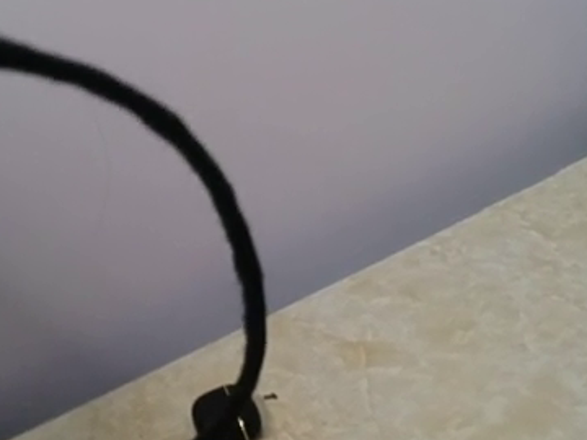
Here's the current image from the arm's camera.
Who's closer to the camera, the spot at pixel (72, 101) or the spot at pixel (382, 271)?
The spot at pixel (72, 101) sits closer.
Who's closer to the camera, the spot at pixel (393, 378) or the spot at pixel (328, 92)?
The spot at pixel (393, 378) sits closer.
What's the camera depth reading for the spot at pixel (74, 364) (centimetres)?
The depth is 66.5 cm.
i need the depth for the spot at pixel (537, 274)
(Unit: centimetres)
Somewhere near 64.3 cm.
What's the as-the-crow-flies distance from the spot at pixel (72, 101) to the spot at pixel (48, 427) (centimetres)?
That's roughly 24.9 cm.
